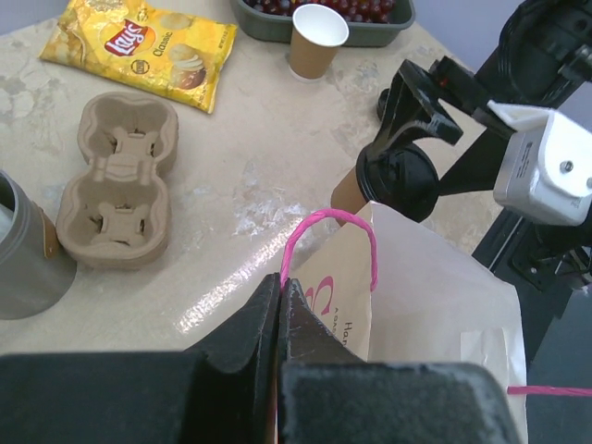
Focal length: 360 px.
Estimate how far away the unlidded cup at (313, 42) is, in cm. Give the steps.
Physical span ≈ 7.7 cm
Opposite edges: (291, 41), (341, 44)
Span in the image = √((341 - 291)² + (44 - 41)²) = 50 px
Distance = focal length × physical span / span in the image = 360 × 7.7 / 50 = 55.4 cm
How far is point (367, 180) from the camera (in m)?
0.322
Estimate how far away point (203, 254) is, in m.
0.456
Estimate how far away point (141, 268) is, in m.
0.429
